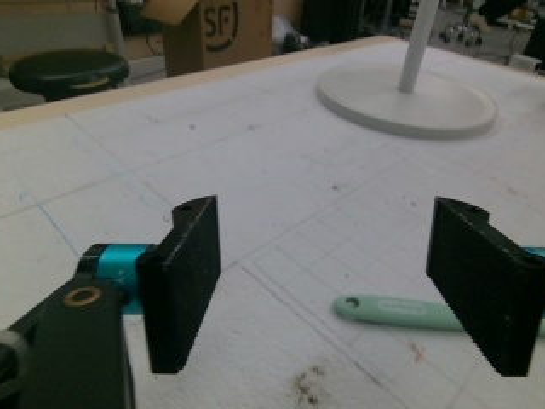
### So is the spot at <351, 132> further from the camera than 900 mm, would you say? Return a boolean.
false

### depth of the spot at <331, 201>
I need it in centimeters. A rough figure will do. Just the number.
26

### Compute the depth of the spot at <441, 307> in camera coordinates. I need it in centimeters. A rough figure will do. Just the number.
18

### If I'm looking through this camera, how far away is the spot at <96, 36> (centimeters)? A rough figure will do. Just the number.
175

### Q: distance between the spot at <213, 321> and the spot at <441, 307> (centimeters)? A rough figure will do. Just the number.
11

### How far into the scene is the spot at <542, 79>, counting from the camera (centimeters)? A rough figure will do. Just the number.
56

